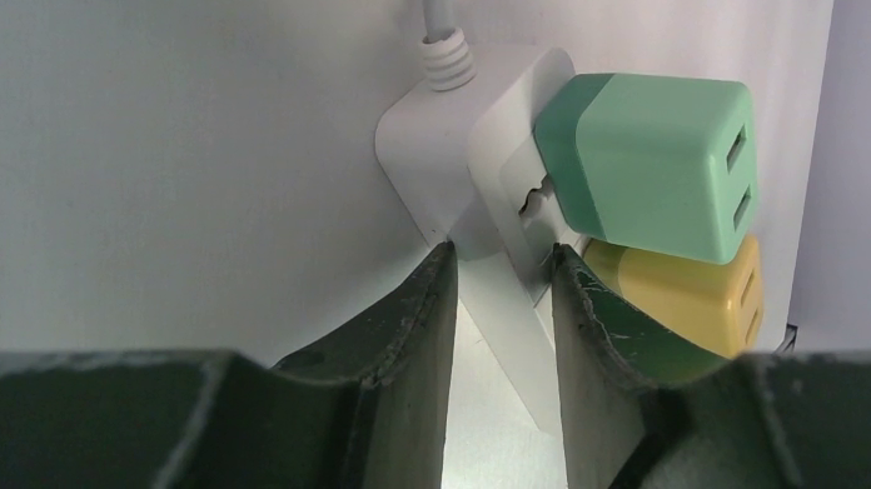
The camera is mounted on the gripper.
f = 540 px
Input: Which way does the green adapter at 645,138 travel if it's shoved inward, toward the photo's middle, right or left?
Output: left
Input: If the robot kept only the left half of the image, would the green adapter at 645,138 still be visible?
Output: no
